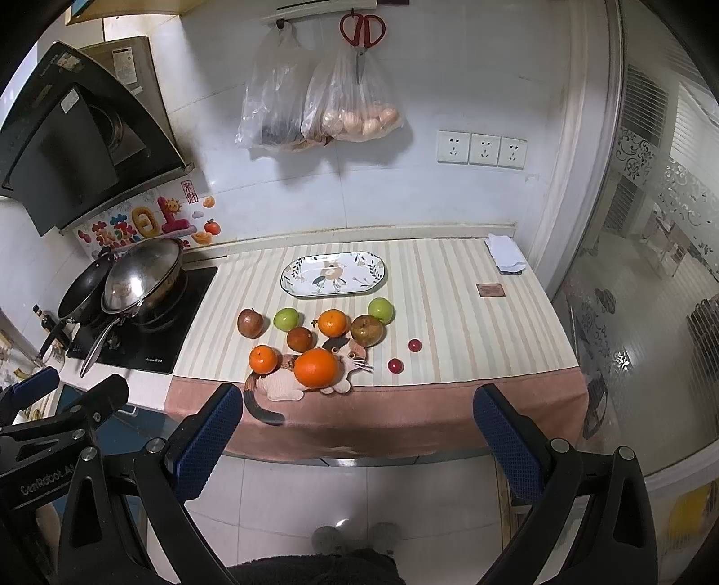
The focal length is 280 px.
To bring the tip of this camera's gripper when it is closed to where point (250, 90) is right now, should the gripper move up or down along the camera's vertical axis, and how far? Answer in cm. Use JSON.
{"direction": "up", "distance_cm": 47.3}

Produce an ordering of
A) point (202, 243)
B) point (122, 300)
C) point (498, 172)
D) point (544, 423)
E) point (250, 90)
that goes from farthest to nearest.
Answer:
1. point (202, 243)
2. point (498, 172)
3. point (122, 300)
4. point (544, 423)
5. point (250, 90)

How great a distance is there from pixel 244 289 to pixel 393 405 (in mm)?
522

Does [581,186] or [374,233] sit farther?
[374,233]

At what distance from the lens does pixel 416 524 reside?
0.882 metres

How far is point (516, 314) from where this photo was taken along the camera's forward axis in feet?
1.993

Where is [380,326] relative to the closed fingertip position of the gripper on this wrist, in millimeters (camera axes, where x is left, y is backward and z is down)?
(-47, -442, 5)

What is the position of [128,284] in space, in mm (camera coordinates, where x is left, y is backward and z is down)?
(619, -560, -58)

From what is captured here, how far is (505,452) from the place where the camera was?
0.081 m

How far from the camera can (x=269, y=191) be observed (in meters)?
0.724

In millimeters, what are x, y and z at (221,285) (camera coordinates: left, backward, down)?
(414, -773, -62)

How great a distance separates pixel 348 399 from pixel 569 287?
2.453ft

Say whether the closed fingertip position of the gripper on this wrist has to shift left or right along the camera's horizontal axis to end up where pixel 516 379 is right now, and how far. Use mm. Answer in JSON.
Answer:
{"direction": "right", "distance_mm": 331}

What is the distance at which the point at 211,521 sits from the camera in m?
0.893

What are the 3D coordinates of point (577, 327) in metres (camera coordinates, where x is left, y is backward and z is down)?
(-0.676, -0.655, 0.065)

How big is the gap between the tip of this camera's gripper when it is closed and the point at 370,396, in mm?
412

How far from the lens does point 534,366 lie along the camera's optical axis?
510 millimetres

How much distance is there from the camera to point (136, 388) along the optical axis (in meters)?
0.550

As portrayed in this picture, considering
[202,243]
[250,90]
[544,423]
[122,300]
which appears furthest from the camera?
[202,243]

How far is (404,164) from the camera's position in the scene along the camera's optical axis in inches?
26.18

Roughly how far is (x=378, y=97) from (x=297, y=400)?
26.03 inches

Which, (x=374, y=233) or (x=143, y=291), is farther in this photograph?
(x=374, y=233)

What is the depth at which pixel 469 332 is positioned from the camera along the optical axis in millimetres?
591

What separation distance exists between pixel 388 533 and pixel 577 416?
868 millimetres

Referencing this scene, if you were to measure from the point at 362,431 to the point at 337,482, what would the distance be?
0.787m

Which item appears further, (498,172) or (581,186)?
(498,172)

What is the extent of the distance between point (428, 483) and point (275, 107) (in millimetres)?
1392
